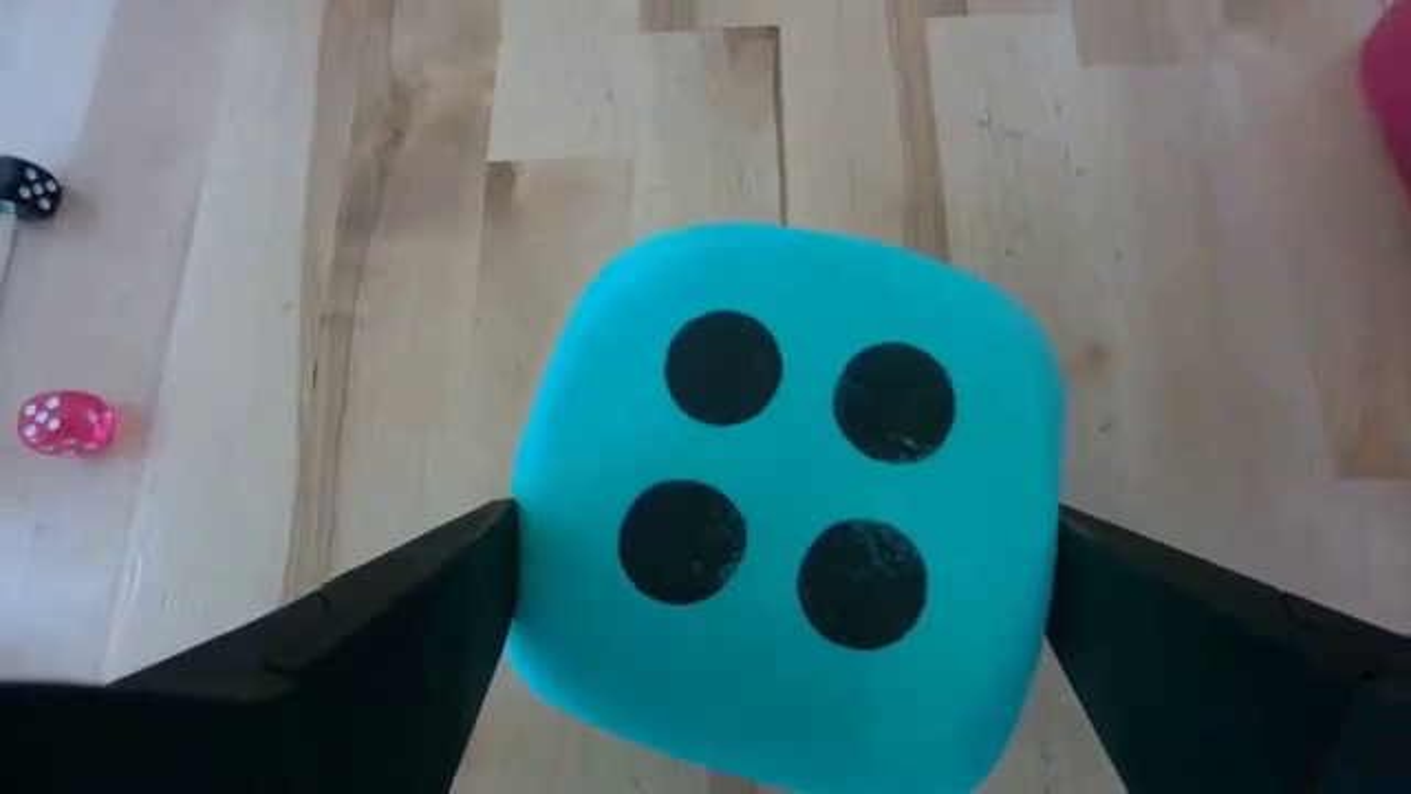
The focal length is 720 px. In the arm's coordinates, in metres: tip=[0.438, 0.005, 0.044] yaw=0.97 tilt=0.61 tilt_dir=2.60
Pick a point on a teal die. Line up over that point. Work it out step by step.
Teal die: at (783, 508)
Where the gripper would land: (777, 528)
Error right in the picture ≈ 0.000 m
Error up in the picture ≈ 0.001 m
Picture right, in the arm's axes = (cos(yaw), sin(yaw)) = (cos(0.97), sin(0.97)) = (0.565, 0.825)
Picture up, in the arm's axes = (-sin(yaw), cos(yaw)) = (-0.825, 0.565)
Move = error right × picture right + error up × picture up = 0.000 × (0.565, 0.825) + 0.001 × (-0.825, 0.565) = (-0.001, 0.001) m
Goal = tip + move = (0.438, 0.005) + (-0.001, 0.001) = (0.437, 0.006) m
Distance to move = √((-0.001)² + 0.001²) = 0.001 m
Lined up to begin with (within 0.02 m)? 0.001 < 0.02, so yes
